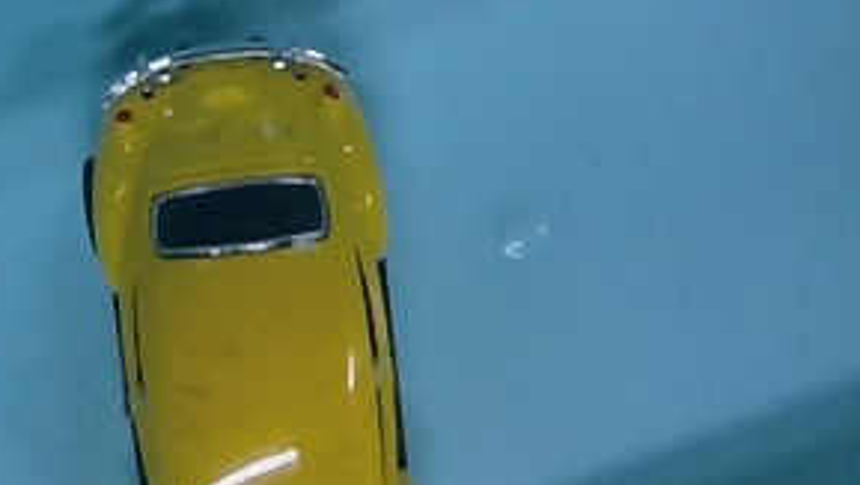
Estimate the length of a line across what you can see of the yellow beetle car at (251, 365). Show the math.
Physical span ≈ 4.1 cm
Edge pixels: (125, 385), (389, 345)
Apparent span = √((389 − 125)² + (385 − 345)²) = 267 px
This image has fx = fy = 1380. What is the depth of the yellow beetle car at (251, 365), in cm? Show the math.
Distance = focal length × physical span ÷ apparent span = 1380 × 4.1 ÷ 267 = 21.2 cm
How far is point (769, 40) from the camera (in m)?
0.232
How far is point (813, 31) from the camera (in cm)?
23.2
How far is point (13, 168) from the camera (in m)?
0.236
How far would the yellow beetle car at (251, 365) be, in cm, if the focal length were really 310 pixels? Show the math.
Distance = focal length × physical span ÷ apparent span = 310 × 4.1 ÷ 267 = 4.8 cm
